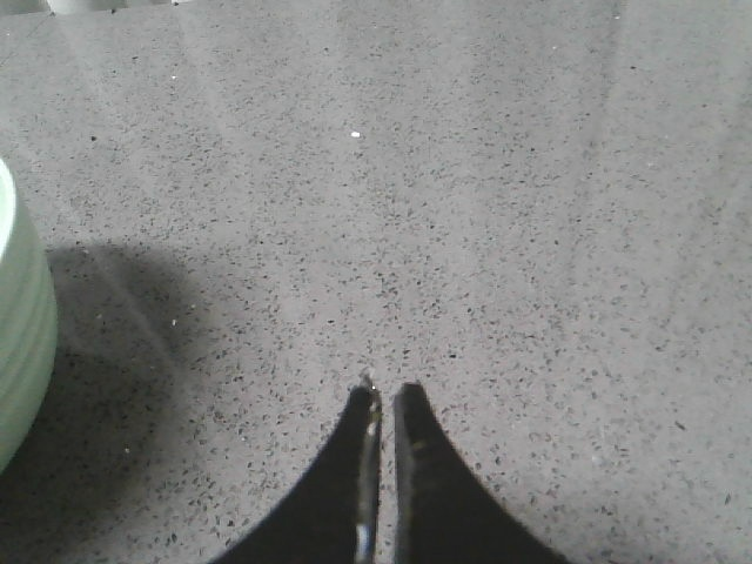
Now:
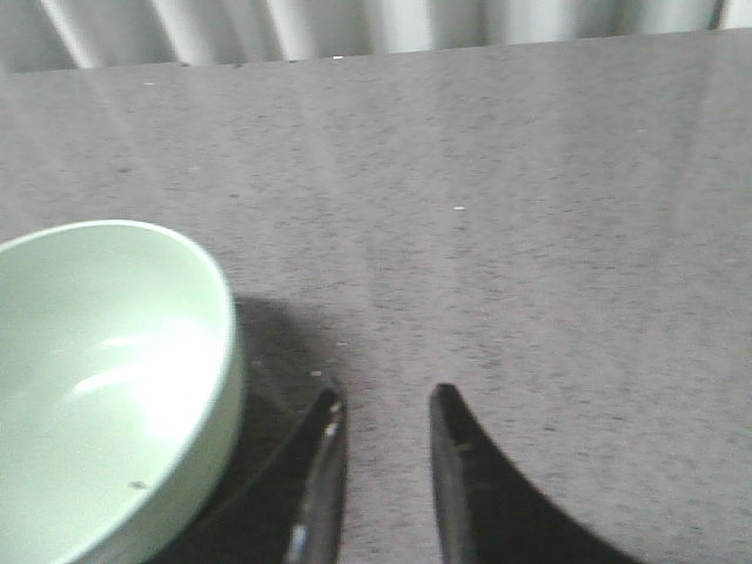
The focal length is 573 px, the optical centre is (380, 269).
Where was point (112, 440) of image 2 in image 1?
out of view
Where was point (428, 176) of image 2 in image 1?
[321, 105]
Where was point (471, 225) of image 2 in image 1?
[368, 150]
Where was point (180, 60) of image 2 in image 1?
[47, 10]
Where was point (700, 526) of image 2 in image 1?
[633, 451]
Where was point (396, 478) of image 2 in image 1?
[266, 432]
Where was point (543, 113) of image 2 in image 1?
[449, 37]
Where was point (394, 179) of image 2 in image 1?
[282, 110]
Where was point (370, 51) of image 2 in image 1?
out of view
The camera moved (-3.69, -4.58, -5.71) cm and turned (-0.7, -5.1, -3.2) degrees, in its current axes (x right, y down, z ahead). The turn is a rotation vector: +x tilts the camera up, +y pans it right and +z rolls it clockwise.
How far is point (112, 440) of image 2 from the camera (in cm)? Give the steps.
In image 1: out of view, so can't triangulate
Estimated depth ≈ 32.2 cm
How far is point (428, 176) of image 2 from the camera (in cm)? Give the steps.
In image 1: (321, 105)
Lens distortion: small
Corrected for the turn = (321, 105) rotated by (0.7, 5.1, 3.2) degrees = (381, 97)
Shift in y = 97 - 176 = -79 px
Pixels from centre = 97 - 269 = -172 px
Depth = (focal length * move down - pixels from centre * move ahead) / shift = (573 * (-4.58) - (-172) * (-5.71)) / (-79) = (-2624.34 - 982.12) / (-79) = -3606.46 / (-79) = 45.7 cm
